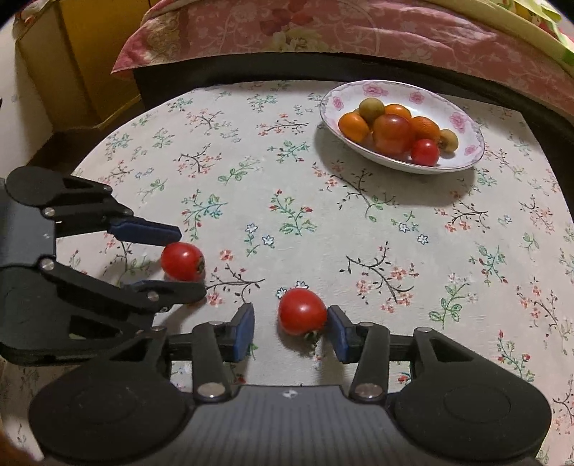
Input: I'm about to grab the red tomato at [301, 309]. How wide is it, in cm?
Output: 2.6 cm.
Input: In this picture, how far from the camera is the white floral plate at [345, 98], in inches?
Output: 10.9 in.
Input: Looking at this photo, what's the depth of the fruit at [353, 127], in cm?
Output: 22.6 cm.
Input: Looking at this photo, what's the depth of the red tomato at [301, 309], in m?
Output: 0.140 m.
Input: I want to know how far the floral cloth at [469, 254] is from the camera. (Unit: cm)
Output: 18.2 cm.
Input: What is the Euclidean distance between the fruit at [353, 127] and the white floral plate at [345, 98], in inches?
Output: 3.3 in.
